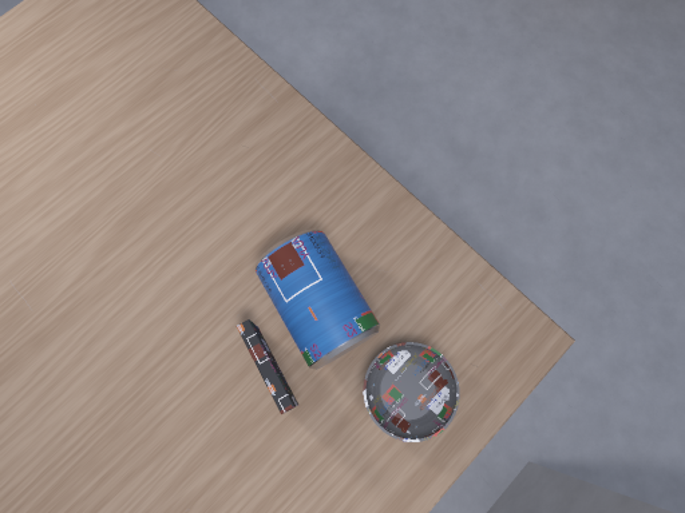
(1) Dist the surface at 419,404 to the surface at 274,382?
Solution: 14.3 centimetres
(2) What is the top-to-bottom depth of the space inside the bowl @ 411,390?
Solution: 2.3 centimetres
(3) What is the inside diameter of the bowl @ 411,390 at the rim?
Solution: 8.2 centimetres
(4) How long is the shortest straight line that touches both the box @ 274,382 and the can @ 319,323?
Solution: 2.4 centimetres
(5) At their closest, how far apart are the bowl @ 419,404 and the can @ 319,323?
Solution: 1.6 centimetres
